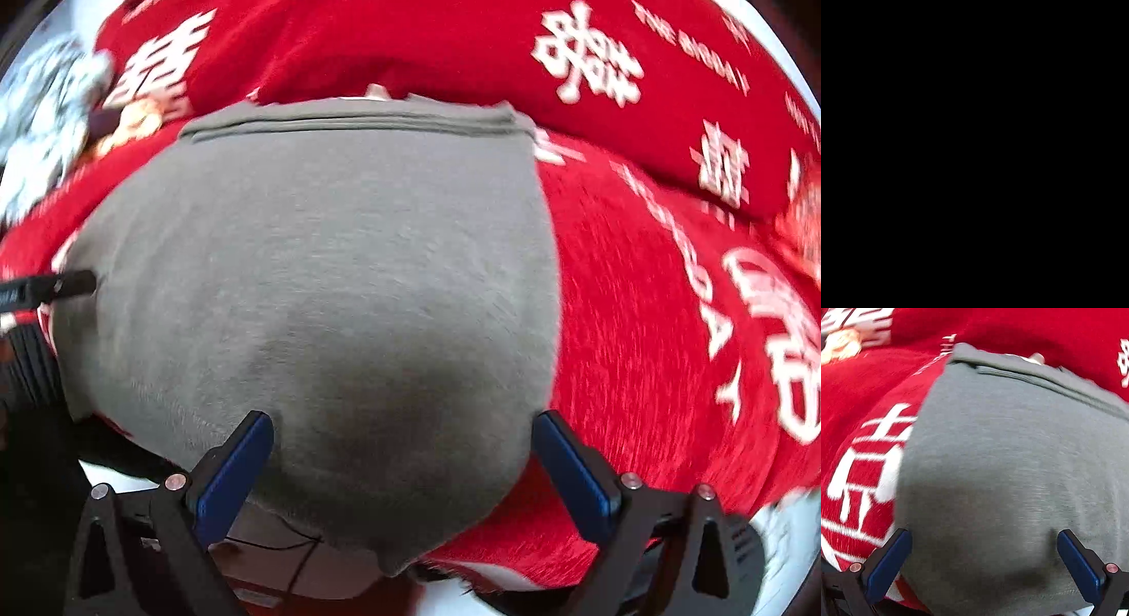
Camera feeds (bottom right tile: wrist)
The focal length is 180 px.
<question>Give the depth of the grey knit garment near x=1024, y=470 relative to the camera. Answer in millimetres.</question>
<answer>130 mm</answer>
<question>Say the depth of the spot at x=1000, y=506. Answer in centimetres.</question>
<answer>11.5 cm</answer>
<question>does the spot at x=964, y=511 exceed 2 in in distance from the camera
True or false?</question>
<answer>True</answer>
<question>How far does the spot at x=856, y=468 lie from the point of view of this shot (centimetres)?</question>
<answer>13.3 cm</answer>
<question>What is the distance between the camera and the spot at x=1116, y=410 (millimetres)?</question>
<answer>232 mm</answer>
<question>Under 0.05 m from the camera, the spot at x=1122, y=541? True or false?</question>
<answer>False</answer>
